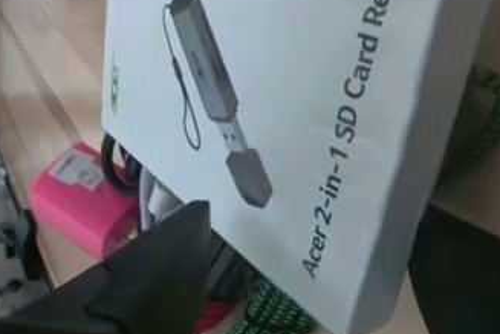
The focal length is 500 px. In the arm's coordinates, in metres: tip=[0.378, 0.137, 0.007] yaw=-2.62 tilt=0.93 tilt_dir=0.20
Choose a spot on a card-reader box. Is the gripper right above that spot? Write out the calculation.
Card-reader box: pixel (291, 69)
Spot straight below the gripper: (310, 219)
Offset right in the image ≈ 0.002 m
Offset up in the image ≈ 0.032 m
Image right, in the arm's axes = (cos(yaw), sin(yaw)) = (cos(-2.62), sin(-2.62)) = (-0.867, -0.498)
Image up, in the arm's axes = (-sin(yaw), cos(yaw)) = (0.498, -0.867)
Move = offset right · image right + offset up · image up = 0.002 · (-0.867, -0.498) + 0.032 · (0.498, -0.867) = (0.014, -0.029) m
Goal = tip + move = (0.378, 0.137) + (0.014, -0.029) = (0.392, 0.108) m
Length of the move = √(0.014² + (-0.029)²) = 0.032 m
Lined up (within 0.02 m)? 0.032 ≥ 0.02, so no
